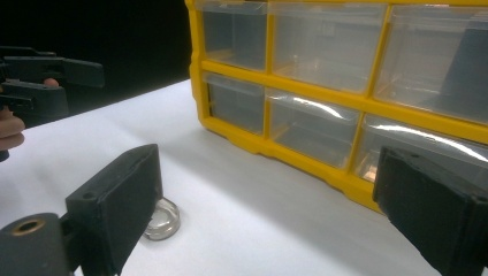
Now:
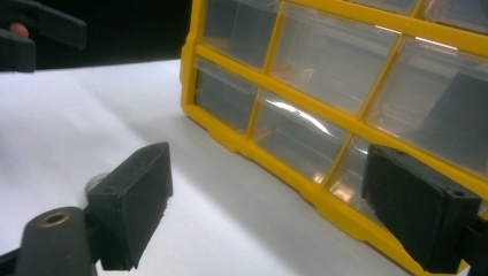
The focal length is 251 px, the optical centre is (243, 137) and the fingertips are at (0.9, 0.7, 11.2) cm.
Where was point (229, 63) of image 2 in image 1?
[233, 71]
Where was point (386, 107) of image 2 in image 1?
[395, 78]
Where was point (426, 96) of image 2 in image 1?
[442, 56]
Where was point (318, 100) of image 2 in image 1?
[324, 87]
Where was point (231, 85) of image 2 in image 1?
[240, 91]
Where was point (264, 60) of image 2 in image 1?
[264, 60]
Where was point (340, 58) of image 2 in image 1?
[337, 41]
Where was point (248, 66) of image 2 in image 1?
[250, 69]
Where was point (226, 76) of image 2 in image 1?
[233, 84]
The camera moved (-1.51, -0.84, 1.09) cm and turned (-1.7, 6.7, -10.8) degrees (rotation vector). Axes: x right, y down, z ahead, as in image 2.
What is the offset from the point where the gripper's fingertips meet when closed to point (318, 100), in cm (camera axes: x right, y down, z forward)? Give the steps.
Match in image 1: (324, 87)
Lens distortion: small
With the camera's turn undone = (324, 87) rotated by (1.7, -6.7, 10.8) degrees = (301, 94)
Disparity in x = 301 - 318 = -17 px
Pixels from centre = 301 - 243 = 58 px
Depth = (focal length * move right - pixels from centre * move ahead) / disparity = (251 * (-1.51) - 58 * 1.09) / (-17) = (-379.01 - 63.22) / (-17) = -442.23 / (-17) = 26.0 cm
Right of the camera = (x - centre x) * depth / focal length = (318 - 243) * 26.0 / 251 = 7.8 cm
Down from the camera = (y - centre y) * depth / focal length = (100 - 137) * 26.0 / 251 = -3.8 cm
Offset = (right, down, depth) - fingertips = (7.8, -3.8, 26.0) - (0.9, 0.7, 11.2) = (6.9, -4.5, 14.8) cm
If I closed now, would that point be between the fingertips? no
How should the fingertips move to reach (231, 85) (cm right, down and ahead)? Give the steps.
Match in image 1: (240, 91)
Lens distortion: small
With the camera's turn undone = (240, 91) rotated by (1.7, -6.7, 10.8) degrees = (220, 80)
Disparity in x = 220 - 231 = -11 px
Pixels from centre = 220 - 243 = -23 px
Depth = (focal length * move right - pixels from centre * move ahead) / disparity = (251 * (-1.51) - (-23) * 1.09) / (-11) = (-379.01 - (-25.07)) / (-11) = -353.94 / (-11) = 32.2 cm
Right of the camera = (x - centre x) * depth / focal length = (231 - 243) * 32.2 / 251 = -1.5 cm
Down from the camera = (y - centre y) * depth / focal length = (85 - 137) * 32.2 / 251 = -6.7 cm
Offset = (right, down, depth) - fingertips = (-1.5, -6.7, 32.2) - (0.9, 0.7, 11.2) = (-2.4, -7.4, 21.0) cm
If I closed now, would that point be between the fingertips? no
